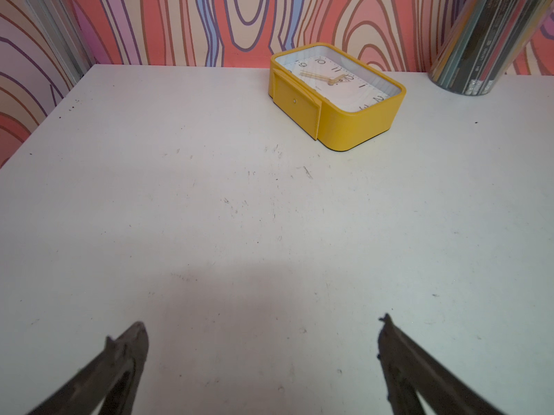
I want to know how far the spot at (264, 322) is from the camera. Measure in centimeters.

Around 15.5 cm.

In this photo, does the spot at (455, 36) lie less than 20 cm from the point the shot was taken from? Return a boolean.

False

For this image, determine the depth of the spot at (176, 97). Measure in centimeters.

Around 29.9 cm.

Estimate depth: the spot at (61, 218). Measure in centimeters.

Around 18.5 cm.

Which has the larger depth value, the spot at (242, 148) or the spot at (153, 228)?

The spot at (242, 148).

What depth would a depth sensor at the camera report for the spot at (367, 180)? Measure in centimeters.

Around 23.6 cm.

